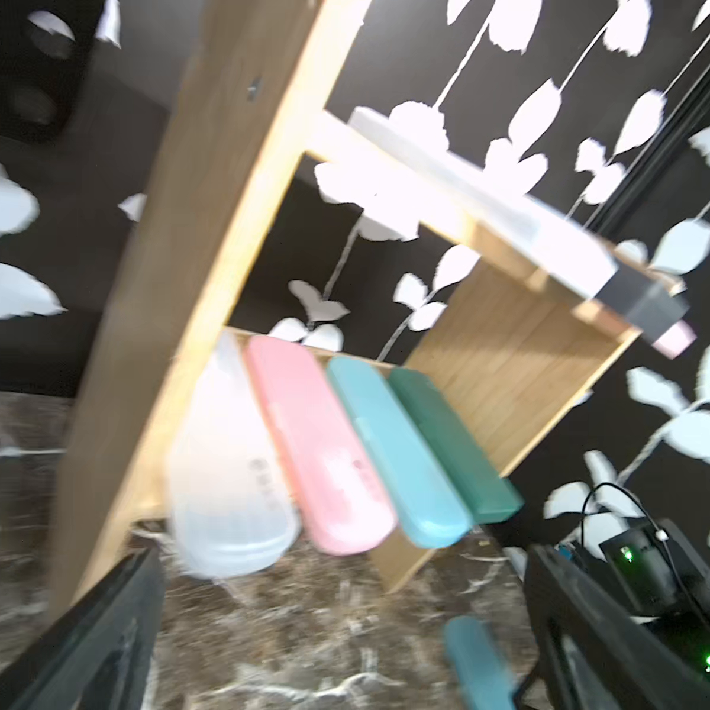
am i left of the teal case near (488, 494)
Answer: yes
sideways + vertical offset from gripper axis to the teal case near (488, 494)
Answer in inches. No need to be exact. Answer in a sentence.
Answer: Move the gripper 5 inches to the right and 8 inches down.
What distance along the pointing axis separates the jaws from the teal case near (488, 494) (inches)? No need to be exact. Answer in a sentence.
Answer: The approach-axis offset between the TCP and the teal case near (488, 494) is 9 inches.
